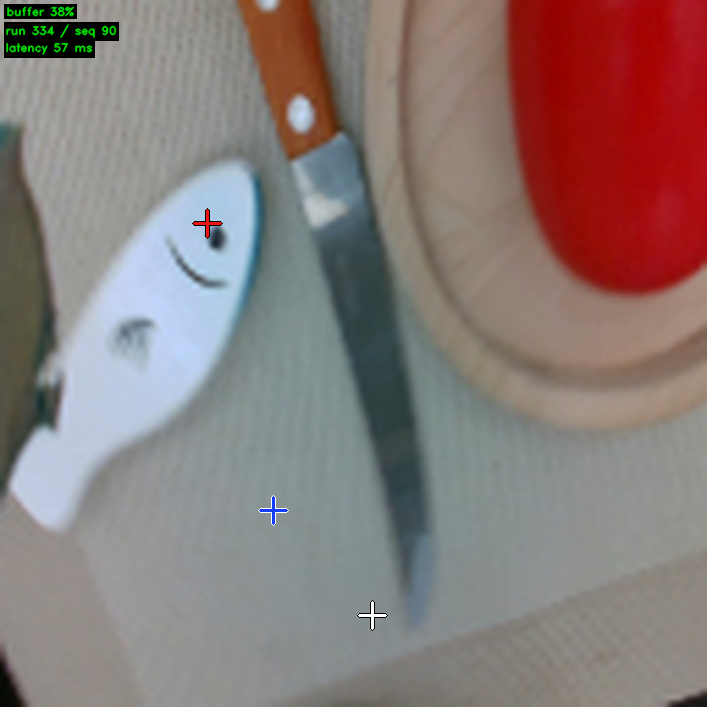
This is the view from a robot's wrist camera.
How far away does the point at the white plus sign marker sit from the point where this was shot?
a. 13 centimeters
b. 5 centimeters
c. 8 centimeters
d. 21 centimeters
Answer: d
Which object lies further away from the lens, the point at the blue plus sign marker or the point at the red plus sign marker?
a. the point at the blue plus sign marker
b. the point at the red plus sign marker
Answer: a
